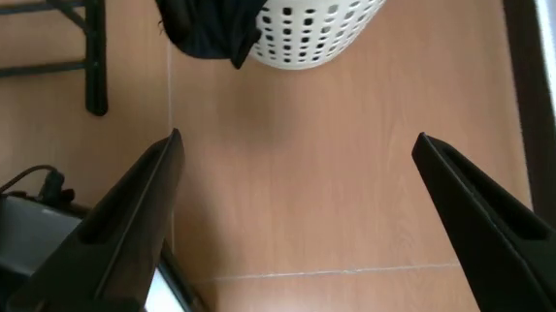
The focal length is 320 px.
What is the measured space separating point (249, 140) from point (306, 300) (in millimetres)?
378

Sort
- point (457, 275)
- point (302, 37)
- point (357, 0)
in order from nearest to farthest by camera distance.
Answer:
point (357, 0) < point (302, 37) < point (457, 275)

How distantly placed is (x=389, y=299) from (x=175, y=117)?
637 millimetres

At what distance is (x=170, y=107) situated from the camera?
0.746 m

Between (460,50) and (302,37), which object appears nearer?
(302,37)

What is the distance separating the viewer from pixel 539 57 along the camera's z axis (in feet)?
2.226

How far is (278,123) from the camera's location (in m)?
0.732

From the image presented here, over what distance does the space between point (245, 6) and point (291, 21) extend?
0.292ft

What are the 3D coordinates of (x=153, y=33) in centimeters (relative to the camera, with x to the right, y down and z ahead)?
(-30.8, -30.4, 77.0)

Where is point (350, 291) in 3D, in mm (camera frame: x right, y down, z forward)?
(158, 296, 678)

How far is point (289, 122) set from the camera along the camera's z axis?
732 mm

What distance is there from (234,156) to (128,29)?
16.53 inches

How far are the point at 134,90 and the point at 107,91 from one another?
0.223ft

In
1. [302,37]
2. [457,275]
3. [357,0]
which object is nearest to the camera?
[357,0]

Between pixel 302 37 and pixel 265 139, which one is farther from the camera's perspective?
pixel 265 139

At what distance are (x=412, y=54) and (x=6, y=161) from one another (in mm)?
1013

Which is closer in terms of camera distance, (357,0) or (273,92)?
(357,0)

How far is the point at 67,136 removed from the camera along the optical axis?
2.444ft

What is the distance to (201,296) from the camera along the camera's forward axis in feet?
2.242

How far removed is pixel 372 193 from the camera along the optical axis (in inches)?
27.80

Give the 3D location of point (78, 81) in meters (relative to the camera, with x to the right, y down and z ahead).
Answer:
(-0.492, -0.183, 0.760)

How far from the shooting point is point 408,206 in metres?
0.700

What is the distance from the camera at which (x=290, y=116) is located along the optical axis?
733mm
